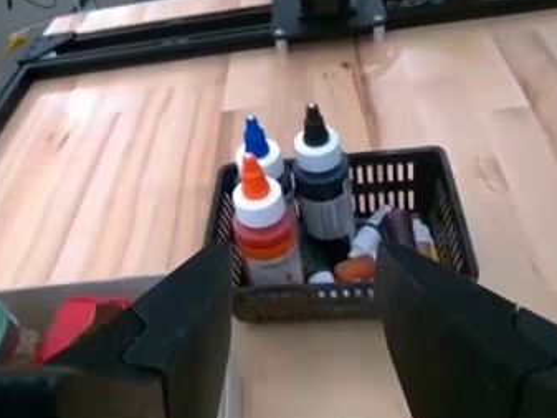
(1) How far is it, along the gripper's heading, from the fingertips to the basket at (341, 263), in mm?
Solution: Still 198 mm.
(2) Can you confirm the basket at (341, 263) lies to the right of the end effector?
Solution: Yep.
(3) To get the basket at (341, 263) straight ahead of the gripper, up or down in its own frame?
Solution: It's down in the gripper's frame.
